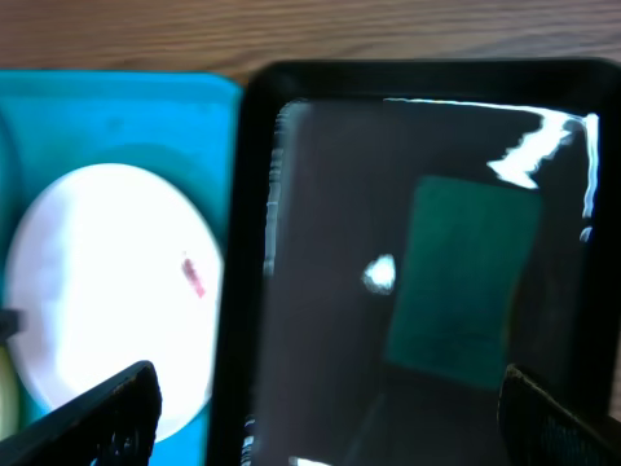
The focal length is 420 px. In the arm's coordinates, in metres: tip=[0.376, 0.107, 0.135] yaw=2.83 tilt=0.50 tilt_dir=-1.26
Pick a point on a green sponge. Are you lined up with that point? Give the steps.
Green sponge: pixel (462, 347)
Where the gripper would land: (405, 292)
Offset right in the image ≈ 0.029 m
Offset up in the image ≈ -0.026 m
Image right, in the arm's axes = (cos(yaw), sin(yaw)) = (cos(2.83), sin(2.83)) = (-0.952, 0.307)
Image up, in the arm's axes = (-sin(yaw), cos(yaw)) = (-0.307, -0.952)
Move = offset right × image right + offset up × image up = 0.029 × (-0.952, 0.307) + (-0.026) × (-0.307, -0.952) = (-0.020, 0.034) m
New position = tip + move = (0.376, 0.107) + (-0.020, 0.034) = (0.356, 0.141) m
Distance to move = √((-0.020)² + 0.034²) = 0.039 m
Lined up (within 0.02 m)? 0.039 ≥ 0.02, so no
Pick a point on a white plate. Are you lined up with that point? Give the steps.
White plate: pixel (114, 269)
Where the gripper would land: (405, 292)
Offset right in the image ≈ -0.204 m
Offset up in the image ≈ 0.001 m
Image right, in the arm's axes = (cos(yaw), sin(yaw)) = (cos(2.83), sin(2.83)) = (-0.952, 0.307)
Image up, in the arm's axes = (-sin(yaw), cos(yaw)) = (-0.307, -0.952)
Move = offset right × image right + offset up × image up = -0.204 × (-0.952, 0.307) + 0.001 × (-0.307, -0.952) = (0.194, -0.064) m
New position = tip + move = (0.376, 0.107) + (0.194, -0.064) = (0.570, 0.043) m
Distance to move = √(0.194² + (-0.064)²) = 0.204 m
Lined up (within 0.02 m)? 0.204 ≥ 0.02, so no
